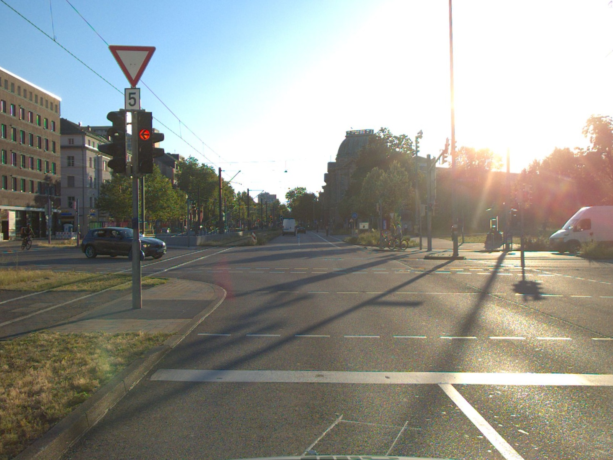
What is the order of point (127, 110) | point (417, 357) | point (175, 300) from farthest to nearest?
point (175, 300)
point (127, 110)
point (417, 357)

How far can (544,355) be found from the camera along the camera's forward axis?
25.0 feet

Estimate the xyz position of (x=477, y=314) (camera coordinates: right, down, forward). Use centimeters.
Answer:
(308, 146, 1109)

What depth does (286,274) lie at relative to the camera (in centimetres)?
1989

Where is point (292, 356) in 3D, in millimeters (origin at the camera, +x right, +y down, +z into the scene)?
(-172, 1454, 7463)

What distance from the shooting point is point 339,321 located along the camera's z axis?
1024cm

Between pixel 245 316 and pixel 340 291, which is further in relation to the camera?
pixel 340 291

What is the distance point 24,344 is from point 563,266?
2106 centimetres

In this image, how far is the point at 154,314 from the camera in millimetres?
10777

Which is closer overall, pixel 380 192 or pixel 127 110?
pixel 127 110

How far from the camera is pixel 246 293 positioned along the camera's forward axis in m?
14.4

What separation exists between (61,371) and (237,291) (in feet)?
28.6

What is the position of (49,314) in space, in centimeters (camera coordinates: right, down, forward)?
(-456, 143, 1108)

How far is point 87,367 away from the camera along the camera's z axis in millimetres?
6418

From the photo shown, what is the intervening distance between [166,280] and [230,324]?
866 centimetres

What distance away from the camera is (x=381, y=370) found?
668 centimetres

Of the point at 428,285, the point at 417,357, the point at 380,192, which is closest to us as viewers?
the point at 417,357

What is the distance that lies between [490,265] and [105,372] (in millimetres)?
20883

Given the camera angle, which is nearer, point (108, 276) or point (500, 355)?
point (500, 355)

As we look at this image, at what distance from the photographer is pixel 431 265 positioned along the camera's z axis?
79.4ft

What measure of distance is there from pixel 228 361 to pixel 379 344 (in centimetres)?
213

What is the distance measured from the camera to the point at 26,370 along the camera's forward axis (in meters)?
6.38

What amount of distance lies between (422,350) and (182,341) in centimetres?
311
